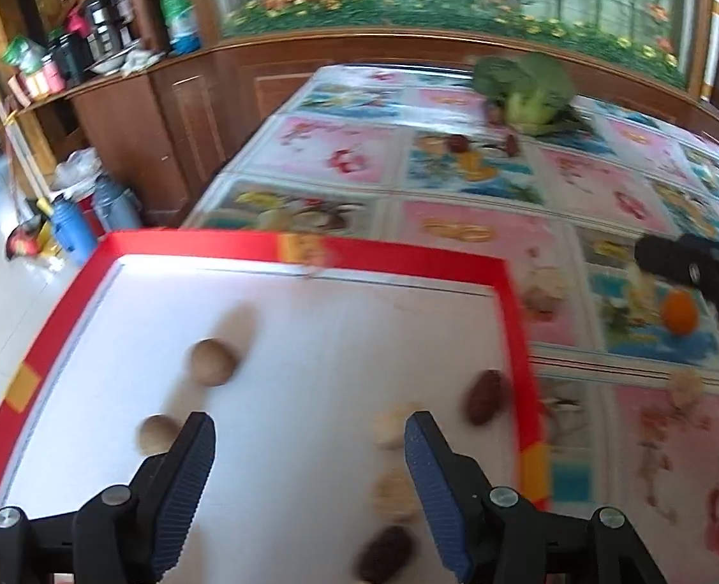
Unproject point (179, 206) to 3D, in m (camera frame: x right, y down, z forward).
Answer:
(-0.727, -0.366, 1.468)

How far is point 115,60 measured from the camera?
1.016m

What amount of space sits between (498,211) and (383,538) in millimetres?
257

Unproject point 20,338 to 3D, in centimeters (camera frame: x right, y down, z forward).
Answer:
(-137.1, 16.3, 115.2)

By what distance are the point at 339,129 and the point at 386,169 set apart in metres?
0.101

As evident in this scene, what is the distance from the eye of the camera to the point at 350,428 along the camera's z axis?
17.2 centimetres

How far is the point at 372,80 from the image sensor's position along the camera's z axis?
53.9cm

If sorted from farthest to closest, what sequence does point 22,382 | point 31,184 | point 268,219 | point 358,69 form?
point 31,184 > point 358,69 > point 268,219 > point 22,382

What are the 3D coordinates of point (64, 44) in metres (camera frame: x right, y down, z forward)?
(-1.052, -0.983, 0.940)

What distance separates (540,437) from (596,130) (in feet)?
1.588

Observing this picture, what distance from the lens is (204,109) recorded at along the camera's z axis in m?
1.255

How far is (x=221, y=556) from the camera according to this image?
4.96 inches

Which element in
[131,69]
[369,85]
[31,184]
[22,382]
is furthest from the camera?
[31,184]

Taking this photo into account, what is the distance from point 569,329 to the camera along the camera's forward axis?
220mm

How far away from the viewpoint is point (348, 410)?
7.06 inches

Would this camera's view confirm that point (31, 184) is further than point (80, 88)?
Yes

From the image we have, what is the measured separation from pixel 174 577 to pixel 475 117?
52.0cm

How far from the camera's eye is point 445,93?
50.0 cm

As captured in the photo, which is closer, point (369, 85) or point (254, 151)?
point (254, 151)

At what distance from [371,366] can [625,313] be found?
18.5 centimetres

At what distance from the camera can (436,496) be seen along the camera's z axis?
85 millimetres

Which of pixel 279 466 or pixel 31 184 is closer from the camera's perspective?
pixel 279 466

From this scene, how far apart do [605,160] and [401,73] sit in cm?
34.0
